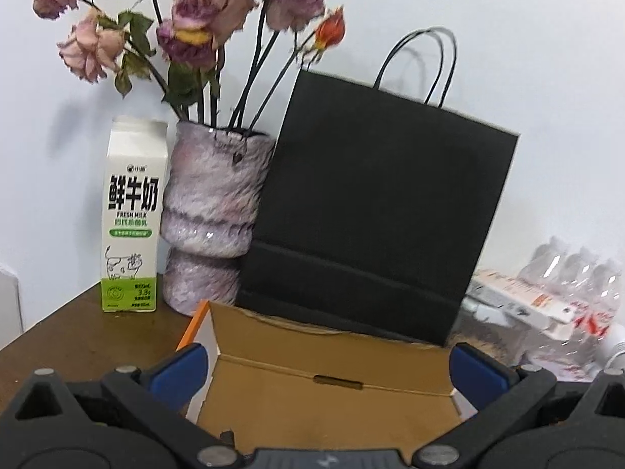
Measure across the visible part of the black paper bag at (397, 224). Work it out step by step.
Actual span ≈ 24.9 cm
Opposite edges: (264, 184), (480, 249)
Span in pixels = sqrt((480 - 264)^2 + (249 - 184)^2) = 226 px
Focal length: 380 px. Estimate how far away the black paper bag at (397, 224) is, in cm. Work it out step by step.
Depth = focal length * actual span / span in pixels = 380 * 24.9 / 226 = 41.9 cm
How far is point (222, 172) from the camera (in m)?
0.394
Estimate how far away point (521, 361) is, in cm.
47.4
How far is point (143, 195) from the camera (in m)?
0.384
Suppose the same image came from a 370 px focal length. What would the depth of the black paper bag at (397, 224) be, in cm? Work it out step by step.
Depth = focal length * actual span / span in pixels = 370 * 24.9 / 226 = 40.8 cm
